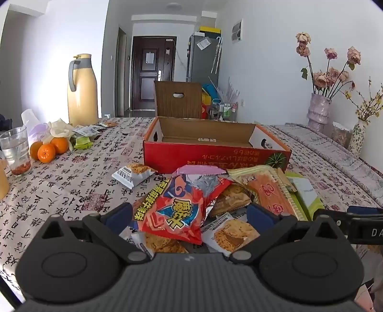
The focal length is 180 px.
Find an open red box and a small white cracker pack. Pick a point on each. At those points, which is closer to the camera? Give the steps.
Open red box: pixel (216, 153), depth ≈ 35.2 cm
Small white cracker pack: pixel (134, 173), depth ≈ 31.4 cm
Comparison: 31.4 < 35.2
Closer: small white cracker pack
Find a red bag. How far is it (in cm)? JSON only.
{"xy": [177, 209], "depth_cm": 21.4}
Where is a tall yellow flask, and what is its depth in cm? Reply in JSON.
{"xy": [81, 91], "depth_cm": 57.9}
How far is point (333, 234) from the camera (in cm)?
6.1
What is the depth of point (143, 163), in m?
0.41
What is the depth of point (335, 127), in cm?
65.5
